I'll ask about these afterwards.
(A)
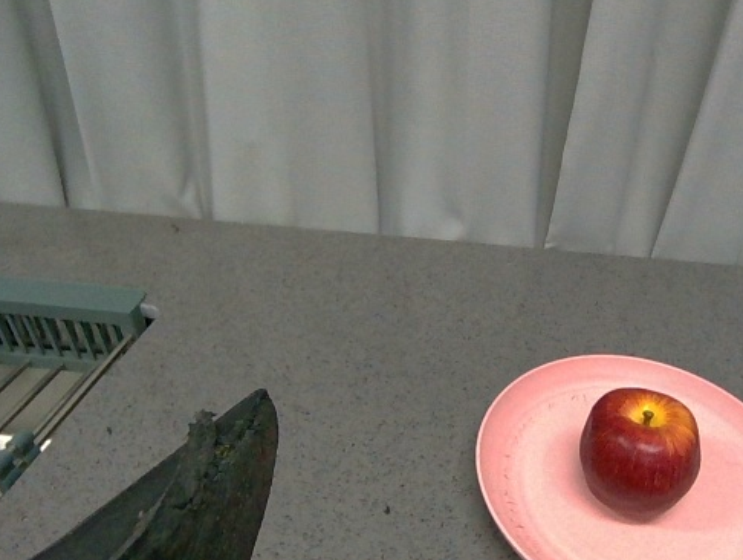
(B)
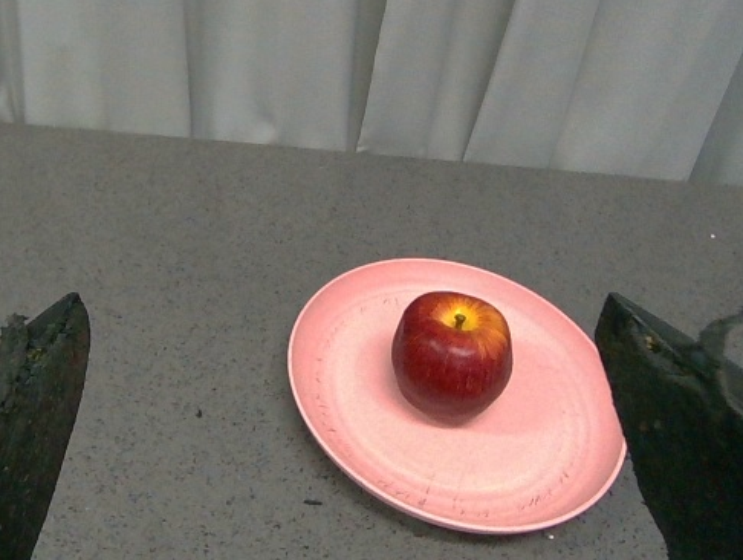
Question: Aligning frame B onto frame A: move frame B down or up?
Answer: down

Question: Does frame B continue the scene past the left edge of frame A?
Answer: no

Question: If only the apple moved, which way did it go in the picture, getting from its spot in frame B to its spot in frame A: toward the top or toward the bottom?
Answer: toward the bottom

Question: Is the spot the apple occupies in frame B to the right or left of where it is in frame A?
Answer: left

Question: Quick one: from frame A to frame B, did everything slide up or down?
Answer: up

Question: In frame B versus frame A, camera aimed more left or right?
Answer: right

